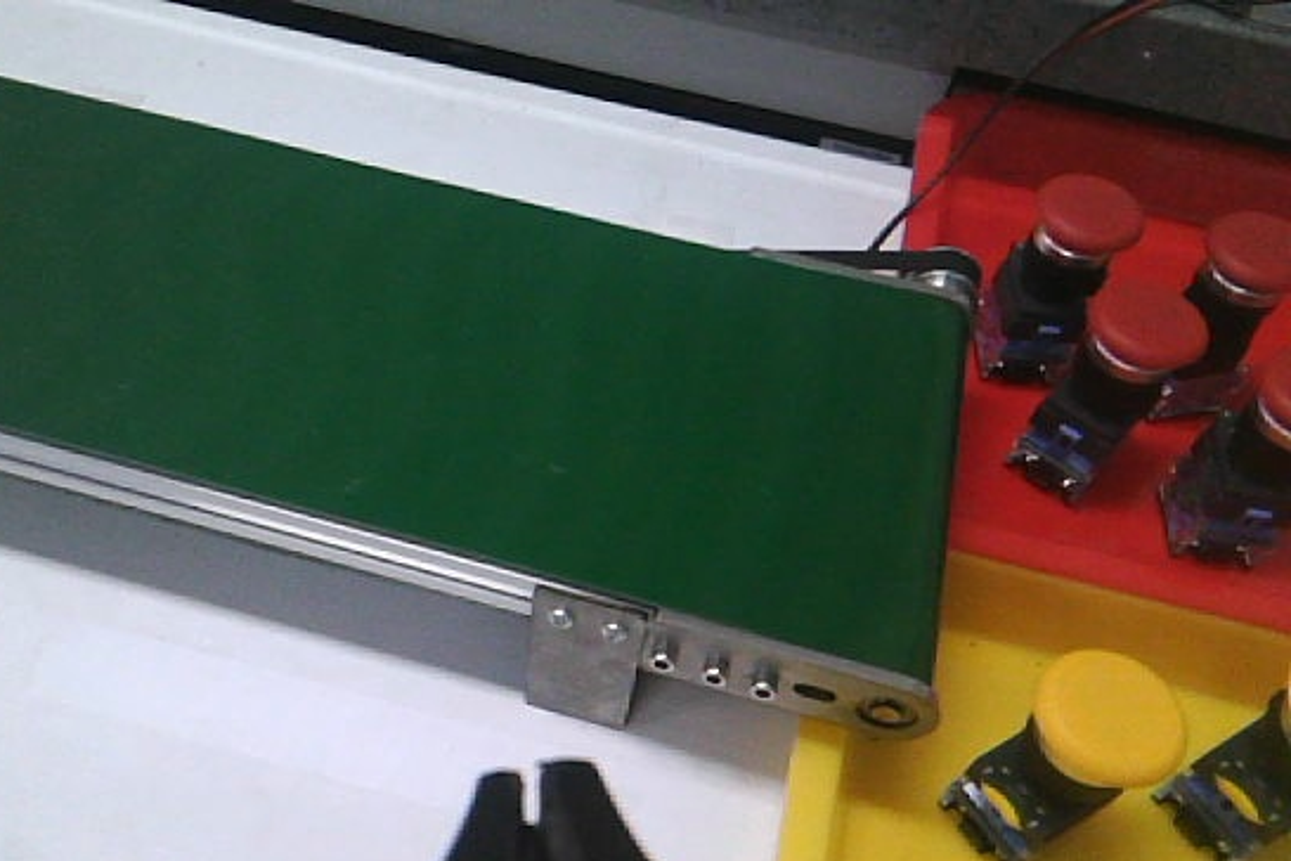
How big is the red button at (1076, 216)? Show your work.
Physical size: about 3.5 cm
Edge pixels: (1039, 216), (1143, 216)
Size in the image = 1143 - 1039 = 104 px
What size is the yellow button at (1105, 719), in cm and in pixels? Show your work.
Physical size: about 3.7 cm
Edge pixels: (1034, 719), (1183, 719)
Size in the image = 1183 - 1034 = 149 px
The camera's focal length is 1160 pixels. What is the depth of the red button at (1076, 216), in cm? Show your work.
Depth = focal length * physical size / size in the image = 1160 * 3.5 / 104 = 39.0 cm
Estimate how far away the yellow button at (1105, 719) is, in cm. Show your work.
Depth = focal length * physical size / size in the image = 1160 * 3.7 / 149 = 28.8 cm
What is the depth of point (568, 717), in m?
0.378
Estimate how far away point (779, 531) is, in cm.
33.7
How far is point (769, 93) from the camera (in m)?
0.545
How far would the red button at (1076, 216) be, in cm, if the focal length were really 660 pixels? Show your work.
Depth = focal length * physical size / size in the image = 660 * 3.5 / 104 = 22.2 cm
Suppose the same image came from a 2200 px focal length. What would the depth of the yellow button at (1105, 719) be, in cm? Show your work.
Depth = focal length * physical size / size in the image = 2200 * 3.7 / 149 = 54.6 cm
